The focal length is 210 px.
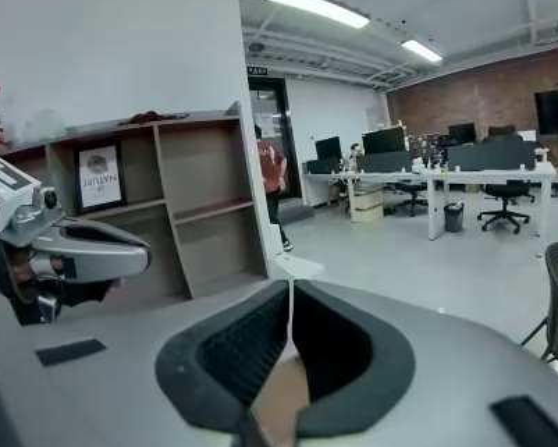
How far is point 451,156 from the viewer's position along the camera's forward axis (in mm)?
1637

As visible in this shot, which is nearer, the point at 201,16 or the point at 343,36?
the point at 201,16

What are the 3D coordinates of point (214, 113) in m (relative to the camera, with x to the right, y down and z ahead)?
(-0.236, -0.387, 0.668)

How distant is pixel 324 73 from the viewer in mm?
3390

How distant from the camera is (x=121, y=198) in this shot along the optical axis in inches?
22.01

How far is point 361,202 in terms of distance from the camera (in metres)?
3.048

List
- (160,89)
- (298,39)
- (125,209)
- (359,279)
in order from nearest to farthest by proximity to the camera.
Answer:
(125,209), (160,89), (359,279), (298,39)

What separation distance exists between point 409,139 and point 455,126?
2588 mm

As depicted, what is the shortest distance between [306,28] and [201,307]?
3.371 meters

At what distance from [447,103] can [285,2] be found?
4.329 m

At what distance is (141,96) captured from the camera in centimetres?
54.9

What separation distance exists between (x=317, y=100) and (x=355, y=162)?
1979 mm

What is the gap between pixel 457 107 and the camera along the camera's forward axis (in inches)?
124.76

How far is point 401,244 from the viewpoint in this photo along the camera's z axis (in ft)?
7.431

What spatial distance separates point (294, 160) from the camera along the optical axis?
4029 millimetres

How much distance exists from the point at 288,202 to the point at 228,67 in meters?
3.568

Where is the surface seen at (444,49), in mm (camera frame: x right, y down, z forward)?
(3306, -3256, 2507)

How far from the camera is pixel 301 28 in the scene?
6.946ft

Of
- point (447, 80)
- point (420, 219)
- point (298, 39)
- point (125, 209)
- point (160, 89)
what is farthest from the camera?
point (447, 80)

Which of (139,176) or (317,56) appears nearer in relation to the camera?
(139,176)

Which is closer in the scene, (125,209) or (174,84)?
(125,209)

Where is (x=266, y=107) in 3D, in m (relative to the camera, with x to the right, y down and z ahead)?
(-0.258, -2.192, 3.594)

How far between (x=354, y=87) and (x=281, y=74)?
2071 mm
